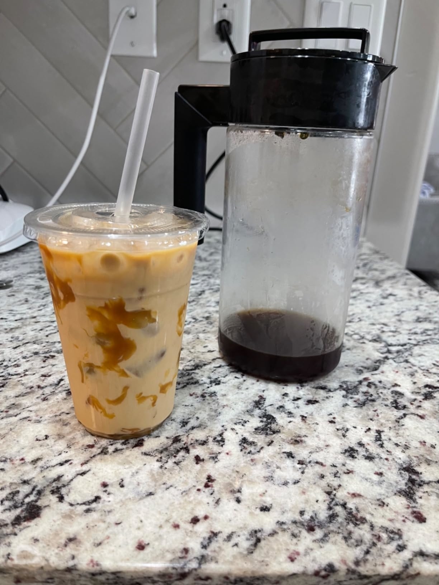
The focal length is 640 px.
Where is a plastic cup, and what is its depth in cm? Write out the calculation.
Pixel: (119, 306)
Edges: (112, 205), (127, 436)
Apparent span = √((127 − 112)² + (436 − 205)²) = 231 px
Actual span ≈ 13.2 cm
Distance = focal length × actual span ÷ apparent span = 640 × 13.2 ÷ 231 = 36.6 cm
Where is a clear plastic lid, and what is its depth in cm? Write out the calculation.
Pixel: (114, 227)
Edges: (24, 224), (207, 227)
Apparent span = √((207 − 24)² + (227 − 224)²) = 183 px
Actual span ≈ 10.2 cm
Distance = focal length × actual span ÷ apparent span = 640 × 10.2 ÷ 183 = 35.7 cm
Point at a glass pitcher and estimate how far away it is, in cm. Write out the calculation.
Pixel: (285, 195)
Edges: (279, 379), (291, 31)
Apparent span = √((291 − 279)² + (379 − 31)²) = 348 px
Actual span ≈ 24.4 cm
Distance = focal length × actual span ÷ apparent span = 640 × 24.4 ÷ 348 = 44.9 cm
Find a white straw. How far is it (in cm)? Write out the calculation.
Pixel: (137, 141)
Edges: (121, 216), (151, 70)
Apparent span = √((151 − 121)² + (216 − 70)²) = 149 px
Actual span ≈ 8.2 cm
Distance = focal length × actual span ÷ apparent span = 640 × 8.2 ÷ 149 = 35.2 cm
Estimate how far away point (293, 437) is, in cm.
38.8
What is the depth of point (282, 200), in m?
0.456
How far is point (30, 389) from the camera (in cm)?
42.8
